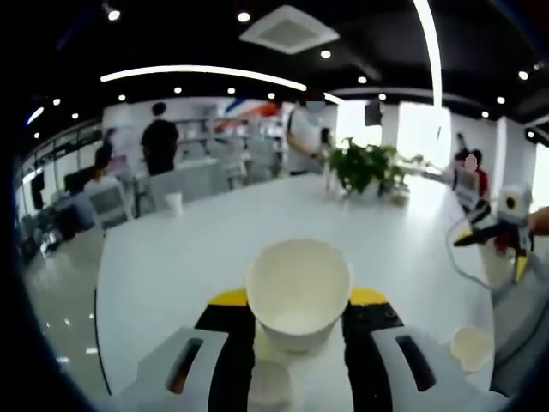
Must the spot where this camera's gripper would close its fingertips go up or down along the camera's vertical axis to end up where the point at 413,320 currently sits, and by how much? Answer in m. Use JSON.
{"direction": "down", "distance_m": 0.149}

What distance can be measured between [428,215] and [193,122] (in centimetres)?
512.3

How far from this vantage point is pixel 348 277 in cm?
9.2

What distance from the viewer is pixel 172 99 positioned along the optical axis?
324.8 cm

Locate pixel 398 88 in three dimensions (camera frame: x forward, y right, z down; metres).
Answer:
(3.169, 2.595, -3.000)

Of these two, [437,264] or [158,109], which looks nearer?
[437,264]

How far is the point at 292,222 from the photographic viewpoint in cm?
62.4

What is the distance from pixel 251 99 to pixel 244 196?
5.31 meters

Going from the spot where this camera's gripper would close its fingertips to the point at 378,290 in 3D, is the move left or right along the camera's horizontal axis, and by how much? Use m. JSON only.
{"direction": "right", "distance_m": 0.181}

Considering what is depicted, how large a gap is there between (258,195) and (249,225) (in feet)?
1.11

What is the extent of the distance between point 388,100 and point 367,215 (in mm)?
5449

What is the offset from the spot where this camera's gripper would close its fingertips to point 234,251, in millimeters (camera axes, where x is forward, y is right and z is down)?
(335, -150, 54)

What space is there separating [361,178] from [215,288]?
0.69 m

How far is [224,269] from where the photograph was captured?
389 millimetres

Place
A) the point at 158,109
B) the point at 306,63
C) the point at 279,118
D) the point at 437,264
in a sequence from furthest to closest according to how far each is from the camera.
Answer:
the point at 279,118
the point at 306,63
the point at 158,109
the point at 437,264

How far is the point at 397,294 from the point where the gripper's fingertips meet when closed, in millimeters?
307

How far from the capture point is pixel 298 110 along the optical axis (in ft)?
4.66

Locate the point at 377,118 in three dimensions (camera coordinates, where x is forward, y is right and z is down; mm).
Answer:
(1782, 1001, -1084)

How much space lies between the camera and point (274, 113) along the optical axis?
550.6cm

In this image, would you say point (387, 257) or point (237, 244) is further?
point (237, 244)

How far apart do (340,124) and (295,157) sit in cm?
489.2

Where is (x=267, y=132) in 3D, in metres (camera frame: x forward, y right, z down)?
(5.507, -0.820, -2.547)

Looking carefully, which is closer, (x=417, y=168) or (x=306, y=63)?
(x=417, y=168)

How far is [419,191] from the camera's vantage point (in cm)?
106.1

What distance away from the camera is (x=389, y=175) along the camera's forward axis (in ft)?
2.48

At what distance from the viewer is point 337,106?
5.29m

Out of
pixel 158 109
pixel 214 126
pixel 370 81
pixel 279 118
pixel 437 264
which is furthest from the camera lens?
pixel 279 118
